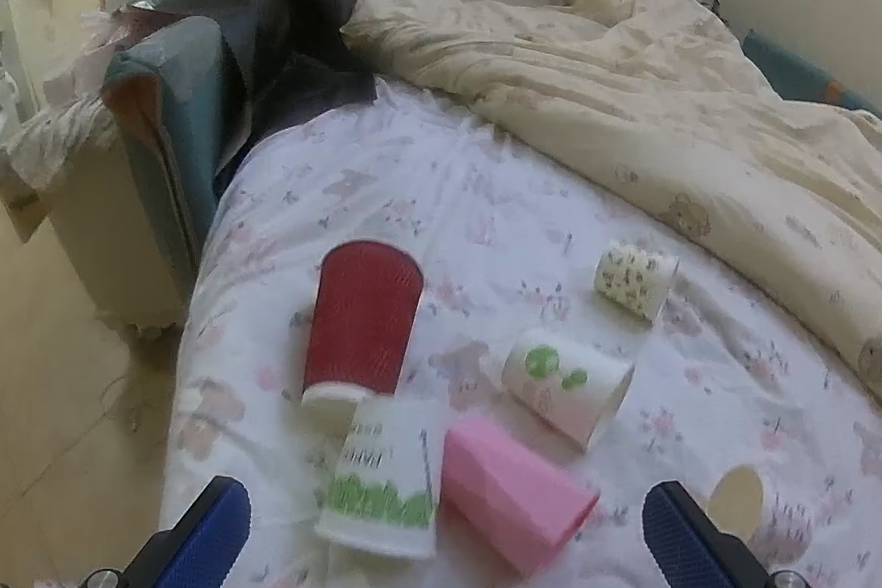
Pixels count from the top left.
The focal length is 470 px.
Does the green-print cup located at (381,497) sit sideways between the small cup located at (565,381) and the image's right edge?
no
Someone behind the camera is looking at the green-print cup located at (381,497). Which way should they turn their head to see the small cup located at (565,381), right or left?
right
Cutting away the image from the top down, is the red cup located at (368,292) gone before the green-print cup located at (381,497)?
yes
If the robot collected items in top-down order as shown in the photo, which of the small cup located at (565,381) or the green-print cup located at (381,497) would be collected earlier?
the small cup
